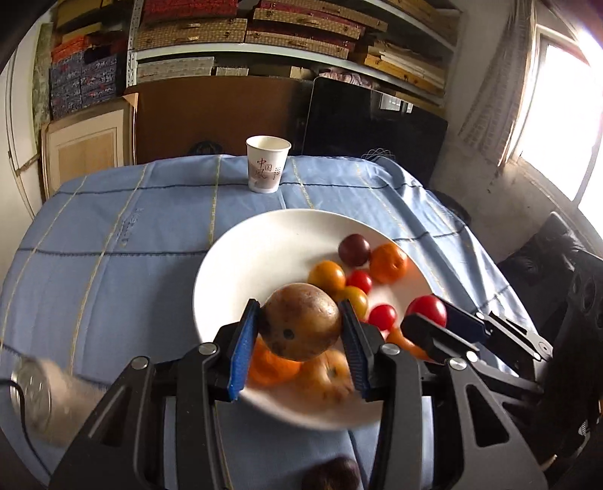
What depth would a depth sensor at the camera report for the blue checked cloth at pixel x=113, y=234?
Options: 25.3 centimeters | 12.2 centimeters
25.3 centimeters
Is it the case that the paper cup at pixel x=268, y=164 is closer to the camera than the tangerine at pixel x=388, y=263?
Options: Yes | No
No
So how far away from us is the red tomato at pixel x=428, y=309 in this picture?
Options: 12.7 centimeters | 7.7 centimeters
12.7 centimeters
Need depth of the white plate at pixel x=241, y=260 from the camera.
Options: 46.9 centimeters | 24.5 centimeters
24.5 centimeters
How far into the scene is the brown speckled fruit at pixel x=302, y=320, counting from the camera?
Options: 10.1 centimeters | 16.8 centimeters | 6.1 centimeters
10.1 centimeters
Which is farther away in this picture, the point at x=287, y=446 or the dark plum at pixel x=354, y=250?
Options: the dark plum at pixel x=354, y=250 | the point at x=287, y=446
the dark plum at pixel x=354, y=250
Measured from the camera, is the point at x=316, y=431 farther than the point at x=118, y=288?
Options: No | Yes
No
